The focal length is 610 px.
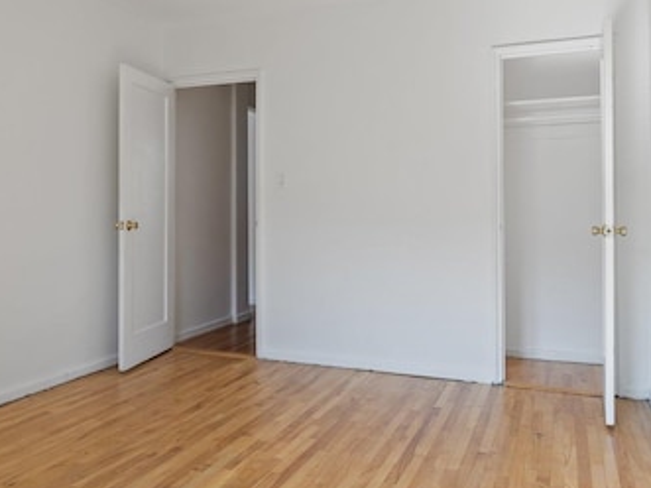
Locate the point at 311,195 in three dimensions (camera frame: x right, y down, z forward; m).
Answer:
(-0.11, -0.36, 4.52)

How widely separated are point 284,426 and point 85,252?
192 centimetres

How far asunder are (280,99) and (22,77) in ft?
5.86

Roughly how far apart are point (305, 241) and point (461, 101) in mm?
1468

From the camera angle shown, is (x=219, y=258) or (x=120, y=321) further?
(x=219, y=258)

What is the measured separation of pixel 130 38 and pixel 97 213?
4.47ft

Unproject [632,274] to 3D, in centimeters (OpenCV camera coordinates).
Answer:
(182, 17, 381)

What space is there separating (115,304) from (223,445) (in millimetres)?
1888

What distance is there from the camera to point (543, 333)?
15.7 ft

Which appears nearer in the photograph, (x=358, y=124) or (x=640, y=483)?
(x=640, y=483)

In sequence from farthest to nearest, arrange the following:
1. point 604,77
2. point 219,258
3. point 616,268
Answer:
point 219,258
point 616,268
point 604,77

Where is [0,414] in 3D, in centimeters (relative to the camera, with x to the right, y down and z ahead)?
(-181, 94, 336)

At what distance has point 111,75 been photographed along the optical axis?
4.30 metres

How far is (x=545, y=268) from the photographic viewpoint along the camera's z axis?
15.6 ft

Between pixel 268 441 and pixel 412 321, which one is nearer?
pixel 268 441

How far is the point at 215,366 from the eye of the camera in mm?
4429

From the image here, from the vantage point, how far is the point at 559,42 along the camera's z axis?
3905mm

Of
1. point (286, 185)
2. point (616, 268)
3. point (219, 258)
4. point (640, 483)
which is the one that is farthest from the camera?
point (219, 258)

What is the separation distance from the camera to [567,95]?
4.94 meters

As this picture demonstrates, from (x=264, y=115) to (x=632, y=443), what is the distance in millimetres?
3109

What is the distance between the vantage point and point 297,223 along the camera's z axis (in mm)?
4560

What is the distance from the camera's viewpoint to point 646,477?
2.68 meters

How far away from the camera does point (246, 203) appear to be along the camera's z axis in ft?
20.7
